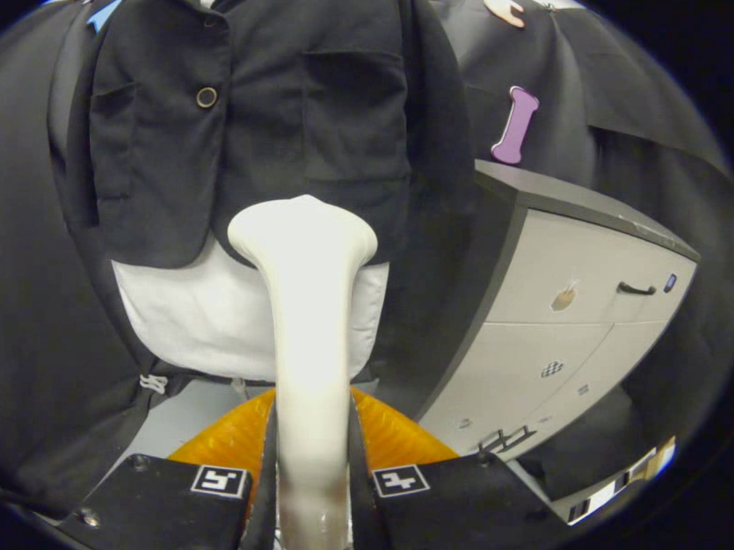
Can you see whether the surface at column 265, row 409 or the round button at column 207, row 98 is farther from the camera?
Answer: Farther: the round button at column 207, row 98
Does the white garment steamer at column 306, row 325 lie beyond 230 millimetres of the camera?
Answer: no
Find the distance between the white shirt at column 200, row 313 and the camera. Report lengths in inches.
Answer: It's 12.4 inches away.
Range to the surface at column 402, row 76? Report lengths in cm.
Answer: I'd say 23.0 centimetres.
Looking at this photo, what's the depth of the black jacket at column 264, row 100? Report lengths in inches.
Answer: Looks like 8.3 inches.
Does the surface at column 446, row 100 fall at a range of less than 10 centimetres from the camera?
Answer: no
